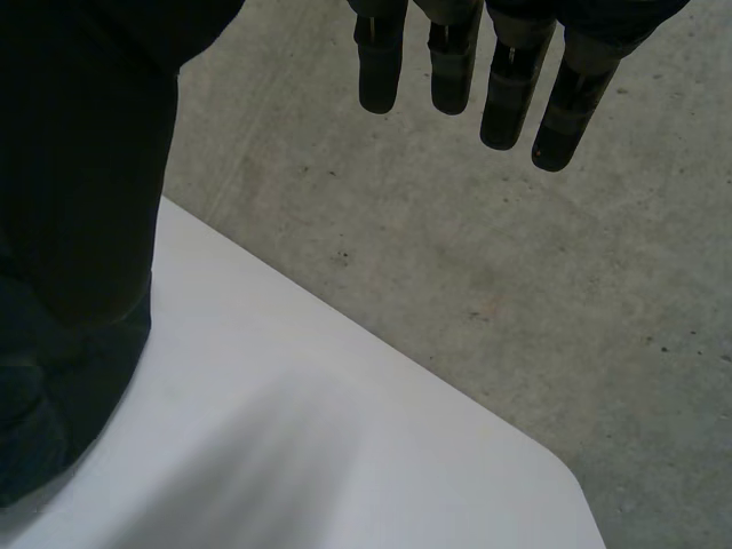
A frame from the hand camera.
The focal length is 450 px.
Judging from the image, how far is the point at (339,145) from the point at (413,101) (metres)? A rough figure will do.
0.12 m.
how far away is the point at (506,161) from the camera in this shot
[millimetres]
589 mm.
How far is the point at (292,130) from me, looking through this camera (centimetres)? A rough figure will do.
64 cm.
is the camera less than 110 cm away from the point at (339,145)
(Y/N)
Y.
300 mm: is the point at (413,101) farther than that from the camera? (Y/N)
Y.
